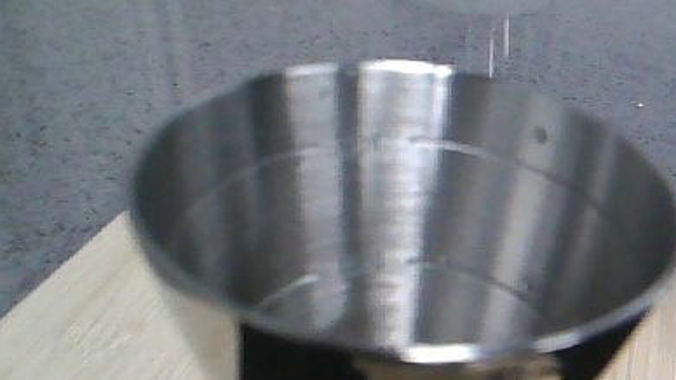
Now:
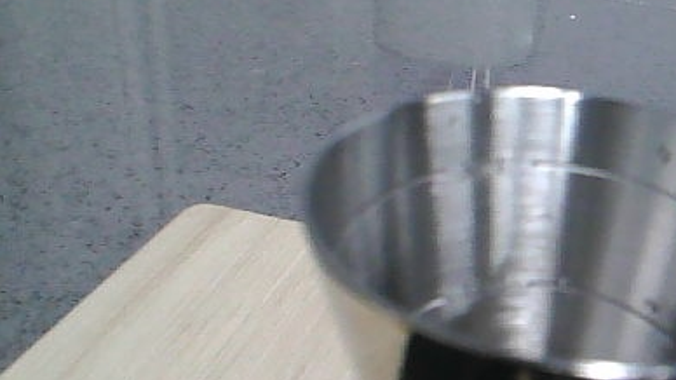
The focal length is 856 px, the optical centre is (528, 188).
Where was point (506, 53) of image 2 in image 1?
out of view
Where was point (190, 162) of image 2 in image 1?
hidden
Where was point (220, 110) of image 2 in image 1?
[239, 47]
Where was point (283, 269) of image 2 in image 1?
hidden
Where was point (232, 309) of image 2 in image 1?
hidden
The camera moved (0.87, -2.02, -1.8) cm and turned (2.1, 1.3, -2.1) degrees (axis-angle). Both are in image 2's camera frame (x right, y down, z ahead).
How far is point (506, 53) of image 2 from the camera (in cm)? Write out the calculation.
Match in image 1: out of view, so can't triangulate
Depth by eye: about 58.7 cm
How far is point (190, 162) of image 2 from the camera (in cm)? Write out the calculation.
Match in image 1: hidden, so can't triangulate
Depth by eye: about 40.0 cm
